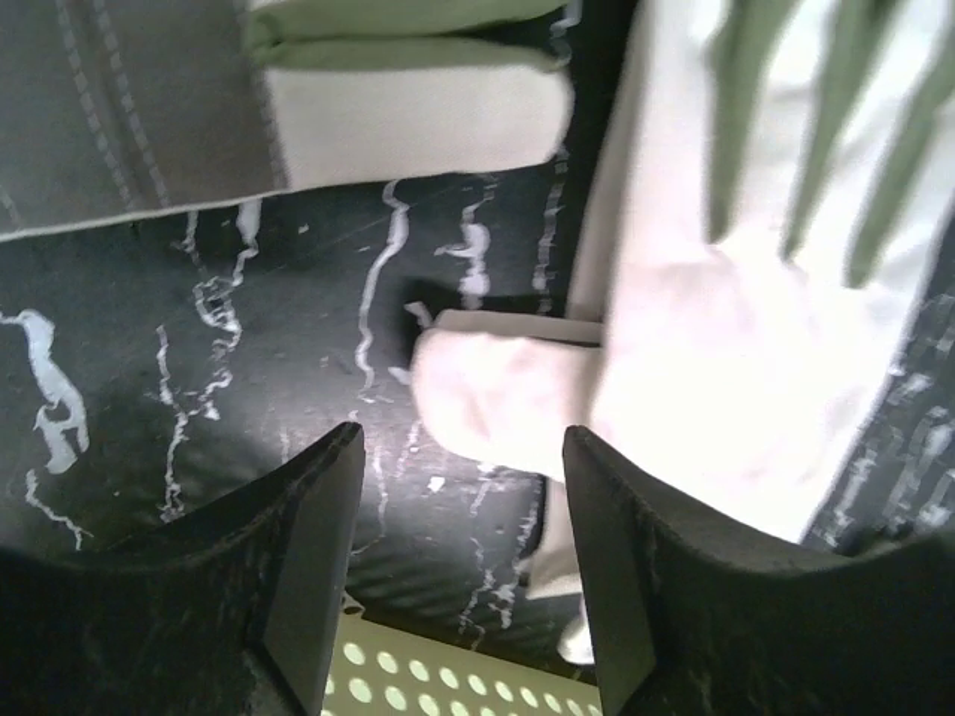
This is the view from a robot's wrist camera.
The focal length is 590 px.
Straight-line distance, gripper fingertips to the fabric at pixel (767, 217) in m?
0.121

